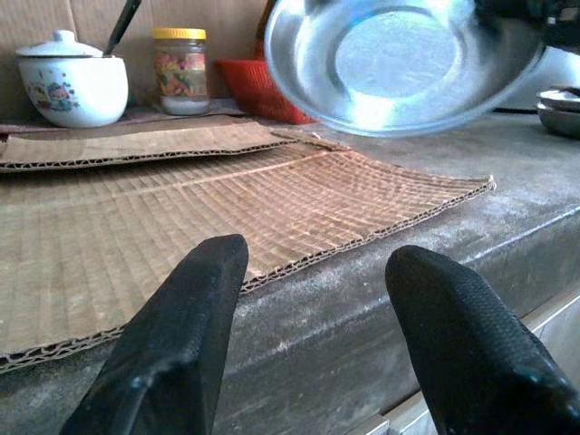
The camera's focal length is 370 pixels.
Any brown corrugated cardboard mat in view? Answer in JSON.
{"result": true}
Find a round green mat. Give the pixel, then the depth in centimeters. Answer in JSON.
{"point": null, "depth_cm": null}
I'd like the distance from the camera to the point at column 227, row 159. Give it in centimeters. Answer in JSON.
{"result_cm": 30.1}
